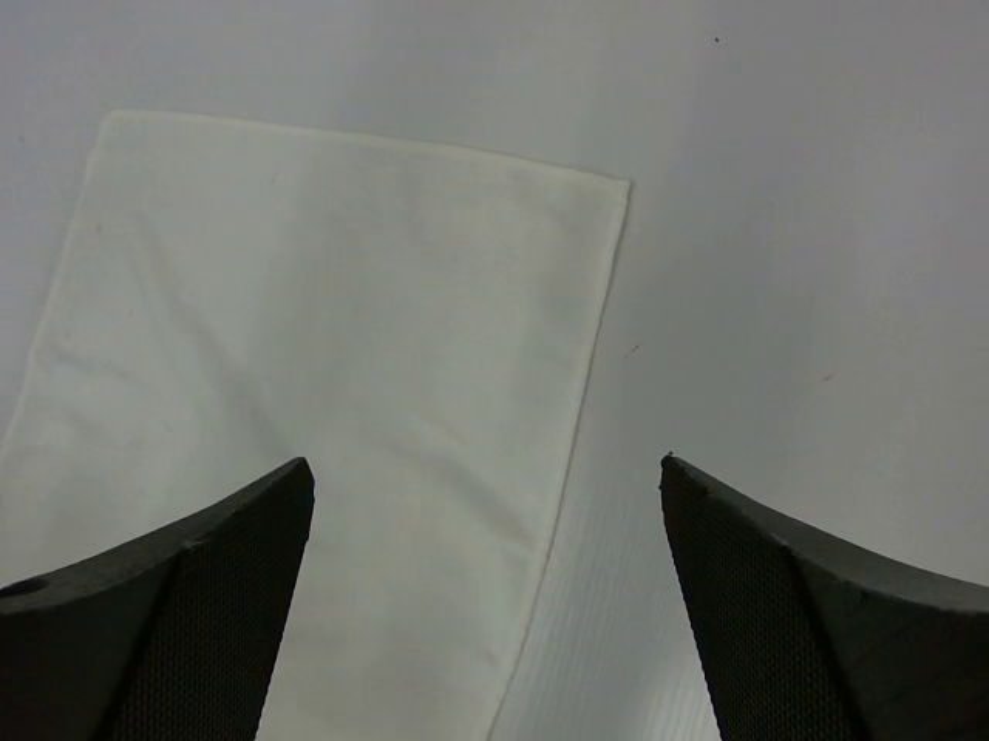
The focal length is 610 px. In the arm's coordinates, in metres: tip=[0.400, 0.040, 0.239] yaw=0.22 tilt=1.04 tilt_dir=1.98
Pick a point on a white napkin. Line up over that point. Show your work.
White napkin: at (368, 307)
Where the gripper would land: (603, 459)
Gap right in the picture ≈ -0.161 m
Gap up in the picture ≈ 0.107 m
Picture right, in the arm's axes = (cos(yaw), sin(yaw)) = (cos(0.22), sin(0.22)) = (0.976, 0.218)
Picture up, in the arm's axes = (-sin(yaw), cos(yaw)) = (-0.218, 0.976)
Move = gap right × picture right + gap up × picture up = -0.161 × (0.976, 0.218) + 0.107 × (-0.218, 0.976) = (-0.180, 0.069) m
Target = tip + move = (0.400, 0.040) + (-0.180, 0.069) = (0.220, 0.109) m
Distance to move = √((-0.180)² + 0.069²) = 0.193 m
Lined up before the move (within 0.02 m)? 0.193 ≥ 0.02, so no
